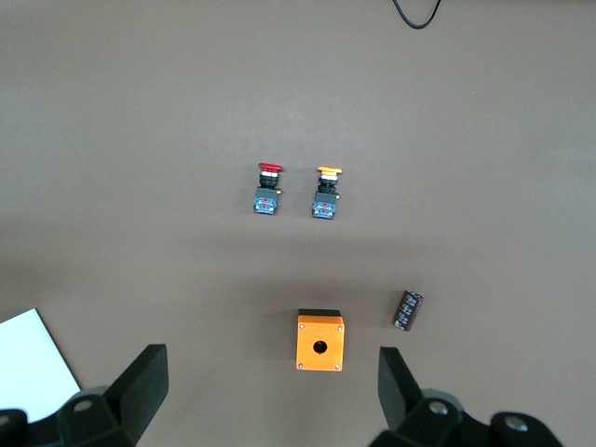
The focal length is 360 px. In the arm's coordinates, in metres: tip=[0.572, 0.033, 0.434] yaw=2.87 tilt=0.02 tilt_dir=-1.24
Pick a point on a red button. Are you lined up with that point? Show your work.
Red button: pixel (267, 189)
Where the gripper would land: (294, 235)
Error right in the image ≈ -0.041 m
Error up in the image ≈ 0.076 m
Image right, in the arm's axes = (cos(yaw), sin(yaw)) = (cos(2.87), sin(2.87)) = (-0.963, 0.268)
Image up, in the arm's axes = (-sin(yaw), cos(yaw)) = (-0.268, -0.963)
Move = error right × image right + error up × image up = -0.041 × (-0.963, 0.268) + 0.076 × (-0.268, -0.963) = (0.019, -0.084) m
Goal = tip + move = (0.572, 0.033) + (0.019, -0.084) = (0.591, -0.051) m
Length of the move = √(0.019² + (-0.084)²) = 0.086 m
Lined up (within 0.02 m)? 0.086 ≥ 0.02, so no
